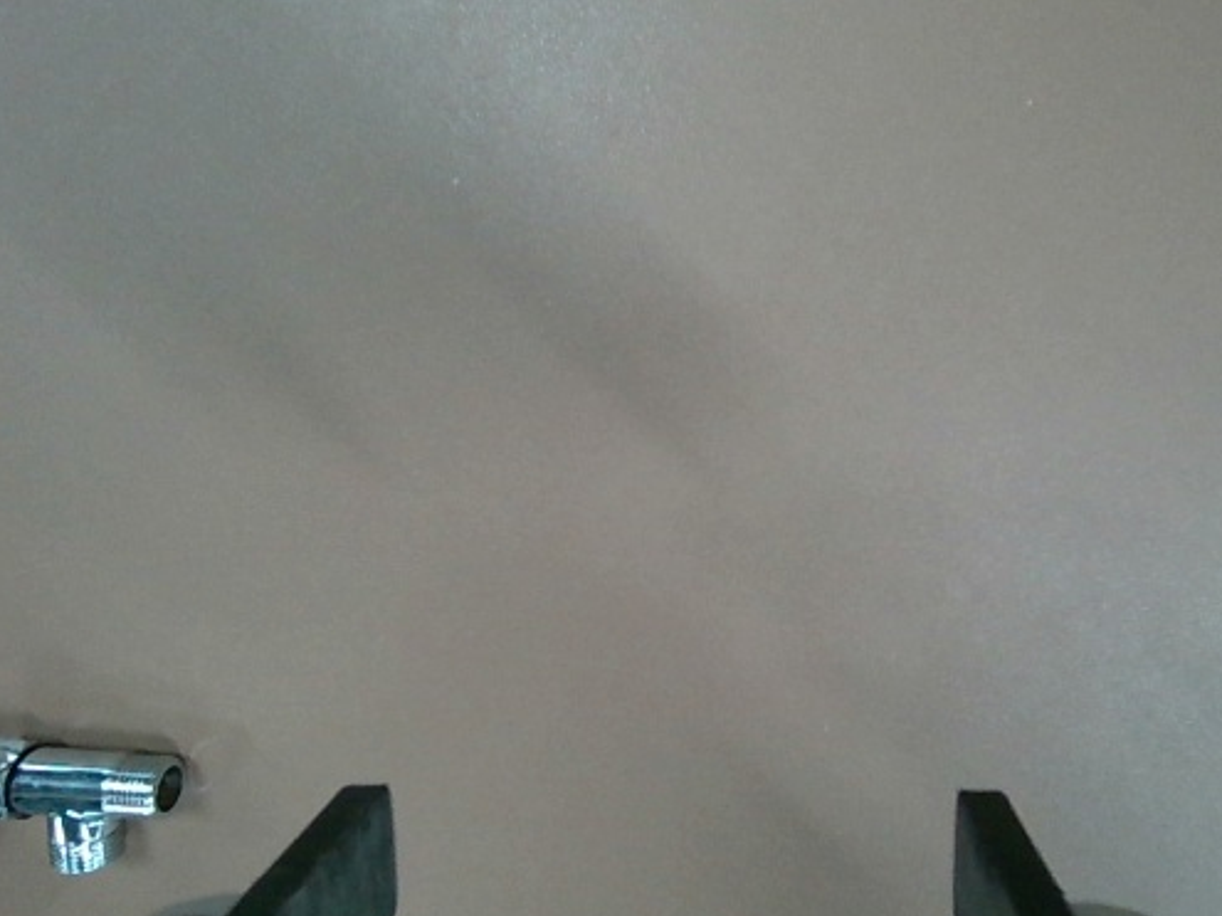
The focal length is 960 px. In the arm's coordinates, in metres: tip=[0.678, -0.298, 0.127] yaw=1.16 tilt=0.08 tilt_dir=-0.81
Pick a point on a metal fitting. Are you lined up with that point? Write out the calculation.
Metal fitting: pixel (72, 791)
Spot straight below the gripper: (712, 618)
Error right in the picture ~ -0.198 m
Error up in the picture ~ -0.049 m
Picture right, in the arm's axes = (cos(yaw), sin(yaw)) = (cos(1.16), sin(1.16)) = (0.399, 0.917)
Picture up, in the arm's axes = (-sin(yaw), cos(yaw)) = (-0.917, 0.399)
Move = error right * picture right + error up * picture up = -0.198 * (0.399, 0.917) + (-0.049) * (-0.917, 0.399) = (-0.034, -0.201) m
New position = tip + move = (0.678, -0.298) + (-0.034, -0.201) = (0.644, -0.499) m
Distance to move = sqrt((-0.034)**2 + (-0.201)**2) = 0.204 m
Lined up (within 0.02 m)? 0.204 >= 0.02, so no
